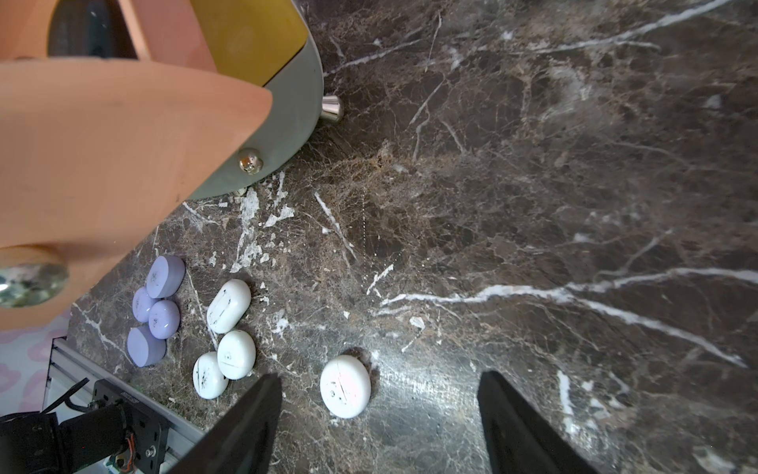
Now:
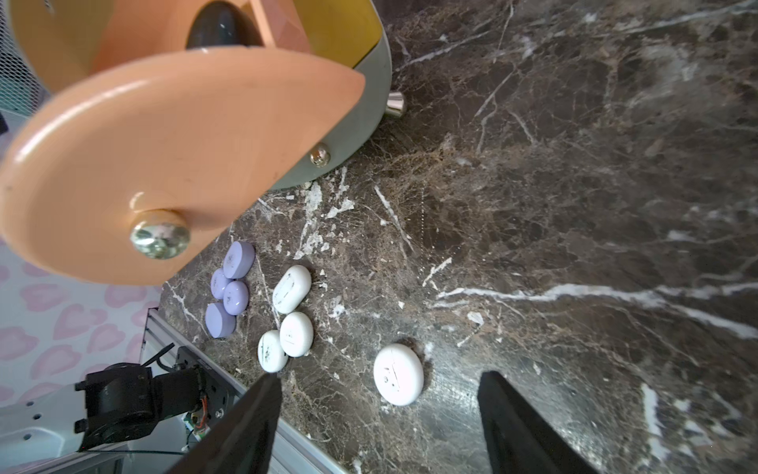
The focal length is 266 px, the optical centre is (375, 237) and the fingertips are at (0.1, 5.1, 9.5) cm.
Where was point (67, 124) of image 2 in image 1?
out of view
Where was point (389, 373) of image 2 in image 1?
[336, 387]
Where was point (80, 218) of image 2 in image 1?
out of view
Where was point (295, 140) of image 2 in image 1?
[194, 160]
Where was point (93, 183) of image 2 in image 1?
out of view
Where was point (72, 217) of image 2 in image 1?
out of view
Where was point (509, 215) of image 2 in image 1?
[443, 222]
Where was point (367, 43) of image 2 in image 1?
[293, 46]
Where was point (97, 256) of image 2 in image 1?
out of view
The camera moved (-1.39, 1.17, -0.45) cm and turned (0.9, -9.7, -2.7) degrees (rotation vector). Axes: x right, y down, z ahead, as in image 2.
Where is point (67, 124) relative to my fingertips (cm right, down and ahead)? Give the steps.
Same point in image 1: out of view, so can't triangulate
Estimated depth ≈ 7.8 cm
Right of the camera ≈ -9.1 cm
Down from the camera ≈ -3.1 cm
Offset = (right, down, depth) - fingertips = (-9.1, -3.1, 7.8) - (0.1, 5.1, 9.5) = (-9.2, -8.2, -1.7) cm
Between the fingers? no
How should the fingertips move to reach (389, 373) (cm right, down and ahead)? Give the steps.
Same point in image 1: (336, 387)
Lens distortion: small, but non-square pixels can throw off triangulation
Estimated depth ≈ 24.4 cm
Right of the camera ≈ 1.3 cm
Down from the camera ≈ 11.6 cm
Offset = (right, down, depth) - fingertips = (1.3, 11.6, 24.4) - (0.1, 5.1, 9.5) = (1.2, 6.5, 14.9) cm
Between the fingers? no
